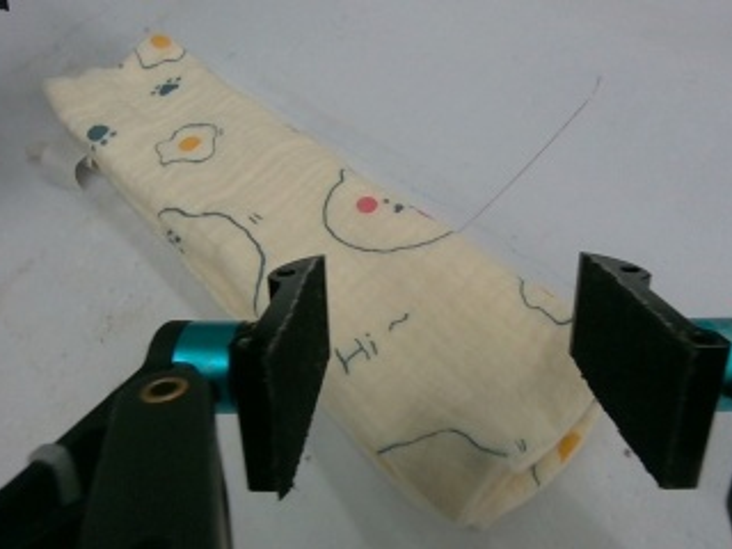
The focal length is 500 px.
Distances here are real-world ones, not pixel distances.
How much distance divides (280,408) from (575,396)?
0.09 metres

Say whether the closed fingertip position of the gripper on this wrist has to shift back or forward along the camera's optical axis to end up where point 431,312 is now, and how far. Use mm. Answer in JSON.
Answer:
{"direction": "forward", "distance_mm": 43}

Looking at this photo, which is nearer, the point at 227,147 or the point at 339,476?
the point at 339,476

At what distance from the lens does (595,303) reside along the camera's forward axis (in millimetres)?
89

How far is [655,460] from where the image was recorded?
72 mm

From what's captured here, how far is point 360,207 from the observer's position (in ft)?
0.60

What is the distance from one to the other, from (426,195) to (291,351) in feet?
0.45

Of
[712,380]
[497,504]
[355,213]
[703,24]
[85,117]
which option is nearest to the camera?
[712,380]

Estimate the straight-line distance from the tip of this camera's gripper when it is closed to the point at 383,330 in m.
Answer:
0.04

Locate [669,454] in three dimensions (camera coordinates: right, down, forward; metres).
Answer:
(0.044, 0.026, 0.069)

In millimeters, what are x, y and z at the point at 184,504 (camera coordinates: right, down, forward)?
(-18, 23, 51)

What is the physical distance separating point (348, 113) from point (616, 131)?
12.2cm

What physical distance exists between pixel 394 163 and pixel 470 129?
0.04m

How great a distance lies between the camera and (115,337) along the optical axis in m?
0.21

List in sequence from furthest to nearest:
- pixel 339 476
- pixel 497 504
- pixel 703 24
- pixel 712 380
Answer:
pixel 703 24 → pixel 339 476 → pixel 497 504 → pixel 712 380

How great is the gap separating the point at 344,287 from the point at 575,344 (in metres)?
0.08

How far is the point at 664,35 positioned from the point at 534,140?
85 millimetres

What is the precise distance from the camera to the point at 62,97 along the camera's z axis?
250mm

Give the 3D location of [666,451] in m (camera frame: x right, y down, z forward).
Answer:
(0.044, 0.026, 0.069)

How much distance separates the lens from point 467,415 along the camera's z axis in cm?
12.6

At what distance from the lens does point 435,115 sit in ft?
0.74

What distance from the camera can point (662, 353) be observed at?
0.07 m

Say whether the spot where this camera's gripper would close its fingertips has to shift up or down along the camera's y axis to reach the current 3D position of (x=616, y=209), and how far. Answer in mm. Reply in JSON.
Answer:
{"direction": "up", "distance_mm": 30}

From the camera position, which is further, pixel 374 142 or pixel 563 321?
pixel 374 142

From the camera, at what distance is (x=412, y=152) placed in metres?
0.22

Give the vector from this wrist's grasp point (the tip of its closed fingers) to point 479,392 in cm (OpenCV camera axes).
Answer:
(1.5, 2.6, 2.3)

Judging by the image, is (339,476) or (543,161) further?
(543,161)
